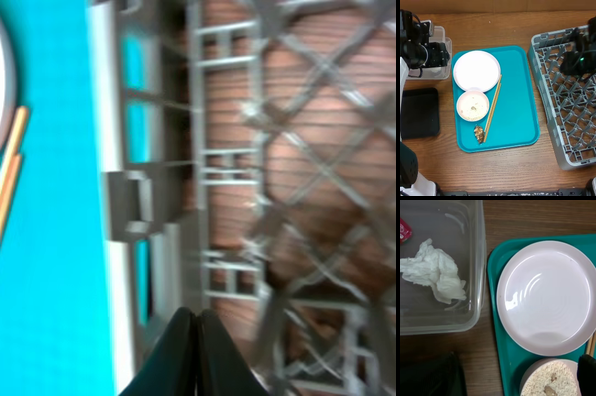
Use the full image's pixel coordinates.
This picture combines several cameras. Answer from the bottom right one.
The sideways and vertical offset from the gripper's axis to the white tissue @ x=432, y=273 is 11.0 cm left and 0.0 cm up.
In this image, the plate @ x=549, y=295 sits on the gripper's right.
